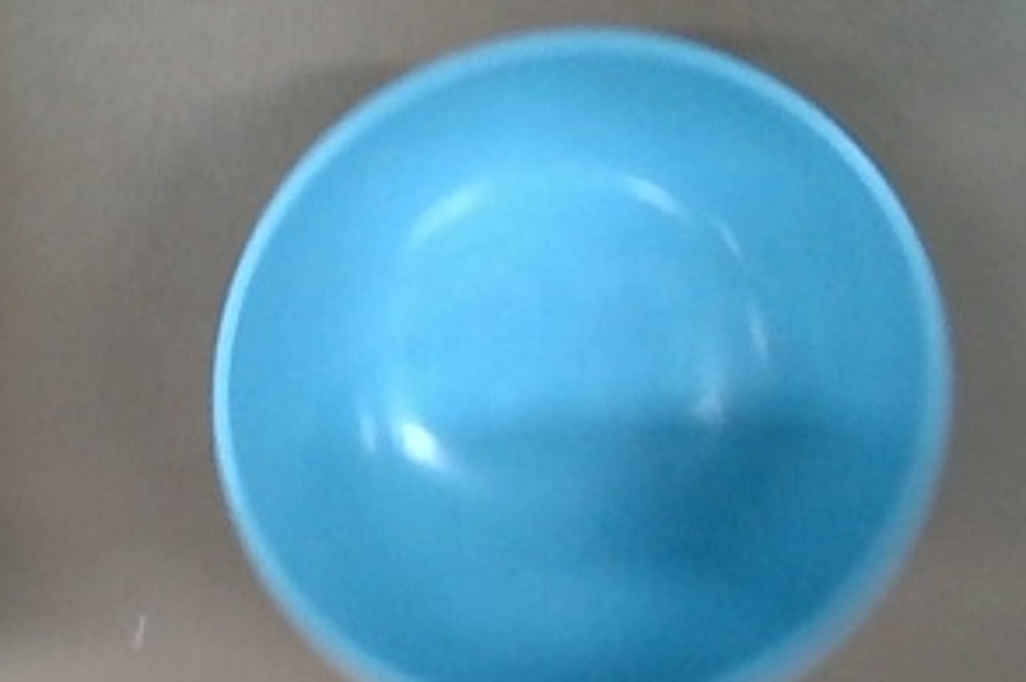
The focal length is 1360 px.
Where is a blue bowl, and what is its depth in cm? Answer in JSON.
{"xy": [579, 393], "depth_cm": 29.5}
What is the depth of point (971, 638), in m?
0.319
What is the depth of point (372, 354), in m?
0.288
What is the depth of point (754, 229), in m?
0.275
